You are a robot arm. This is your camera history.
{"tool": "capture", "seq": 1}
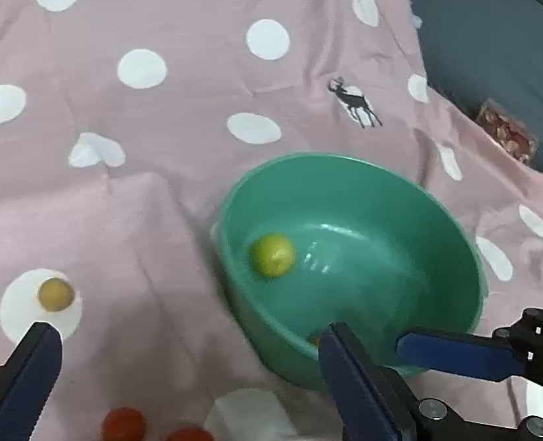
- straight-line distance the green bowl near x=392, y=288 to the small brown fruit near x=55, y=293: 11 inches.
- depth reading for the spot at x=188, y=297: 11 inches.
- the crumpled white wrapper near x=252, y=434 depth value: 9 inches.
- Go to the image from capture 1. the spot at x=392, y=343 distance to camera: 13 inches.
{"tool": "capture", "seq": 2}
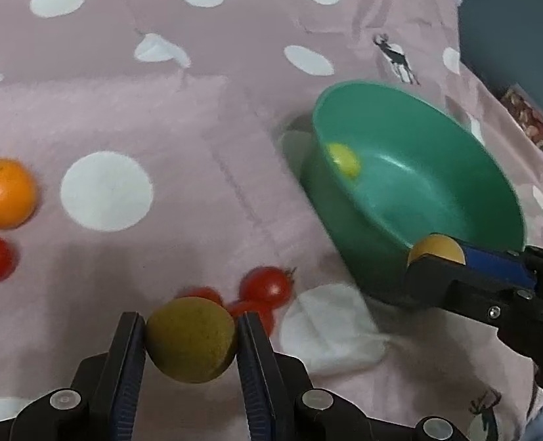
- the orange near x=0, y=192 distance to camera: 8 inches.
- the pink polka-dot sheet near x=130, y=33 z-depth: 16 inches.
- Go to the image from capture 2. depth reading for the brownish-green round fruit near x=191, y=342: 4 inches.
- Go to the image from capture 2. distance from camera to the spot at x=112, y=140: 12 inches.
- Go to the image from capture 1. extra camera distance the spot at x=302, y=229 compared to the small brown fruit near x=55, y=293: 4 inches.
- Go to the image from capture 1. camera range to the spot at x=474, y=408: 11 inches.
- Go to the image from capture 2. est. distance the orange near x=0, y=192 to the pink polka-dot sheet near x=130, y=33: 11 inches.
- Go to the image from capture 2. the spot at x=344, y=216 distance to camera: 10 inches.
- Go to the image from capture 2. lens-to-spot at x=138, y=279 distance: 10 inches.
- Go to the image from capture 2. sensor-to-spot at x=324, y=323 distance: 10 inches.
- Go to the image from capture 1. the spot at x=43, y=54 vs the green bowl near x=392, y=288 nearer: The green bowl near x=392, y=288.
